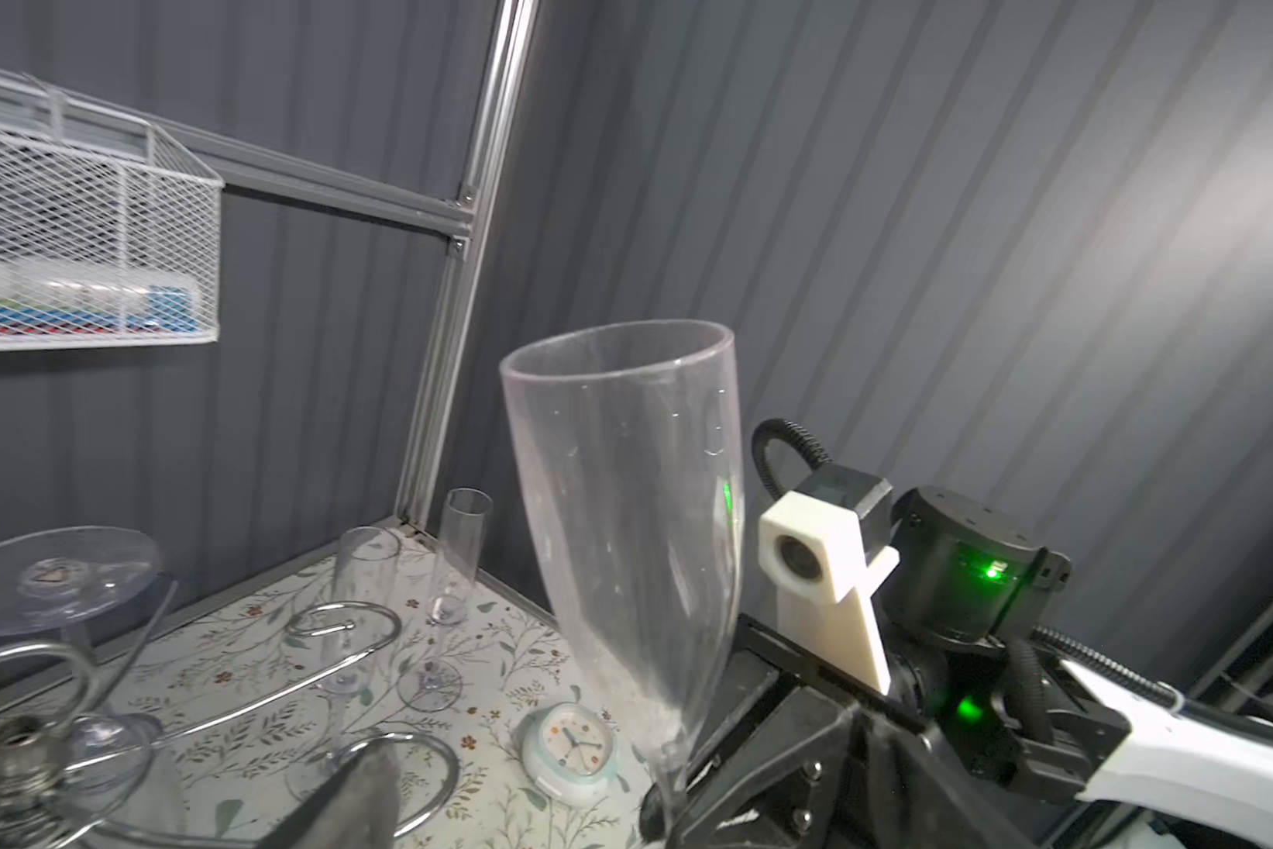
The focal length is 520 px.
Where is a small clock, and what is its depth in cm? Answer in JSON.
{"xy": [572, 753], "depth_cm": 57.4}
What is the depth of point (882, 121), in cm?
54.2
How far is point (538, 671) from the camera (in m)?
0.69
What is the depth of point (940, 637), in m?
0.26
